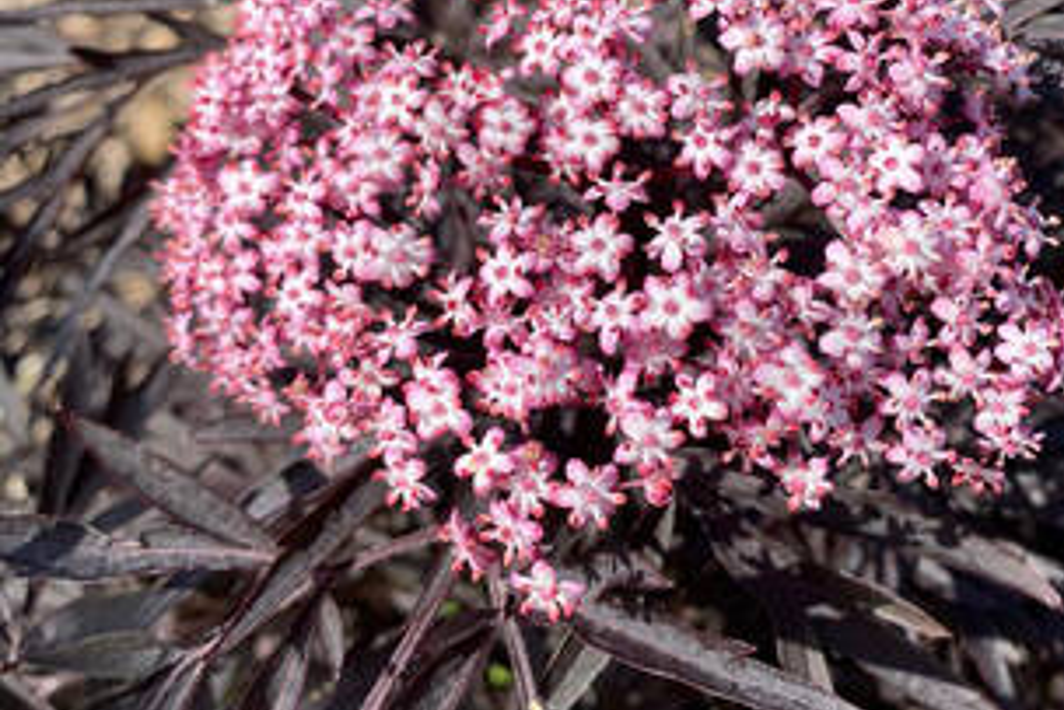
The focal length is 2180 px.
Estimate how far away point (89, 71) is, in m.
0.426
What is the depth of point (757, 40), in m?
0.335
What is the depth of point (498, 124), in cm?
34.0
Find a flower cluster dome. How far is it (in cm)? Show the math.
Position in the image: (614, 194)
Endpoints: (180, 159), (1041, 229)
Size in the image = sqrt((1041 - 180)**2 + (229 - 159)**2) = 864 px
True size ~ 13.6 cm
Distance from the camera = focal length * true size / size in the image = 2180 * 13.6 / 864 = 34.3 cm
